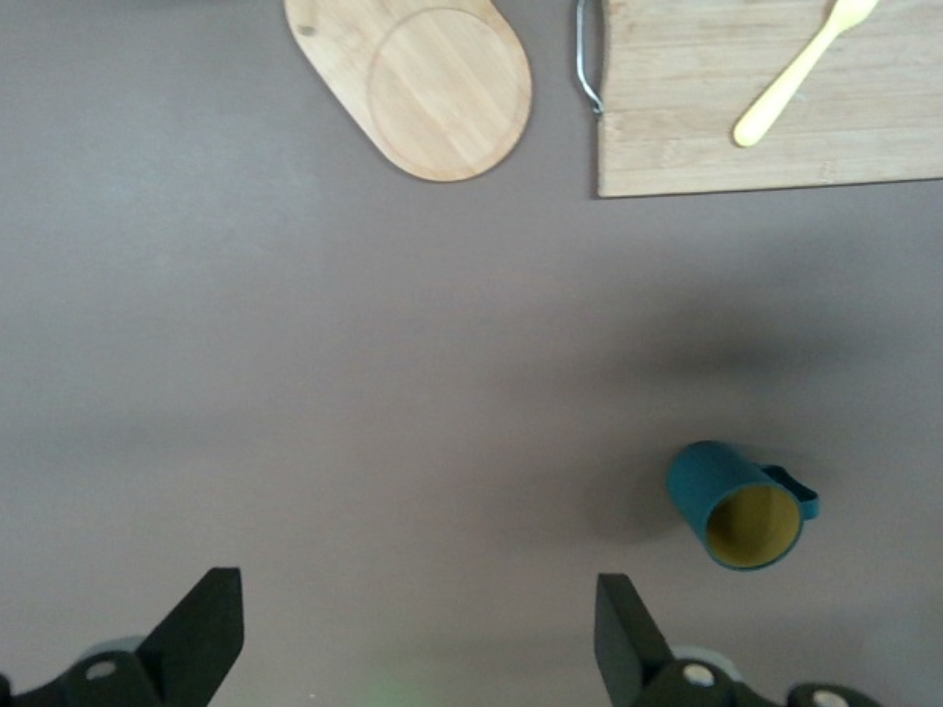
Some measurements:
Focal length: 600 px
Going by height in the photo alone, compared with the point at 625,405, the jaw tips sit lower.
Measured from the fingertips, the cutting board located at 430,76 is 42.9 cm away.
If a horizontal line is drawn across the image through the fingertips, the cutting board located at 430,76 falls above it.
